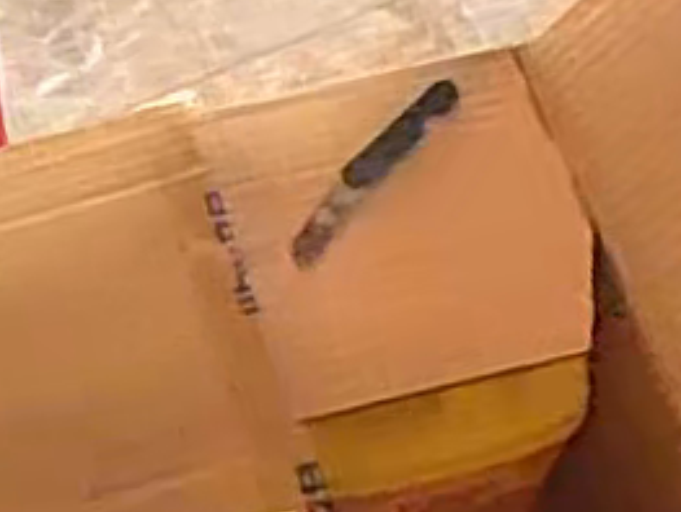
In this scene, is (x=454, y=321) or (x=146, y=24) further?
(x=146, y=24)

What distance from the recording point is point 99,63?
3.159 ft

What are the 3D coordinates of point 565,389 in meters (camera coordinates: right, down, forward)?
(0.092, 0.055, 0.648)

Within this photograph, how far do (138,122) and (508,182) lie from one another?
0.521 ft

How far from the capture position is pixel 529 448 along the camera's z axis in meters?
0.687

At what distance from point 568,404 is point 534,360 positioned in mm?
44

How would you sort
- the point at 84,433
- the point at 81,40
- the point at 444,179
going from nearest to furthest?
the point at 84,433 → the point at 444,179 → the point at 81,40

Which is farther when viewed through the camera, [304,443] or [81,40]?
[81,40]

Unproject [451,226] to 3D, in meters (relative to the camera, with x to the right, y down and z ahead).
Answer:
(0.046, -0.013, 0.648)

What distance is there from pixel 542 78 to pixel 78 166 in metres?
0.206

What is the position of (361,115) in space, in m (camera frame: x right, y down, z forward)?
(0.009, -0.061, 0.669)

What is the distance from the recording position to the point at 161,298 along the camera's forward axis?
60.5cm

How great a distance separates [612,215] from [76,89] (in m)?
0.423

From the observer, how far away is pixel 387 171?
26.14 inches

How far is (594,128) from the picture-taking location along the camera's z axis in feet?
2.161

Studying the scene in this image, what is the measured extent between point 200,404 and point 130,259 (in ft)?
0.222

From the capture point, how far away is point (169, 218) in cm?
61.9

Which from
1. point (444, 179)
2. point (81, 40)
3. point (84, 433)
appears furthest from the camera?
point (81, 40)

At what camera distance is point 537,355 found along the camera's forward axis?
24.61 inches

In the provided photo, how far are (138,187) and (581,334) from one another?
0.188 meters

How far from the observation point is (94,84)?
0.957m

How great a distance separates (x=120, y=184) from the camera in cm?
62.2
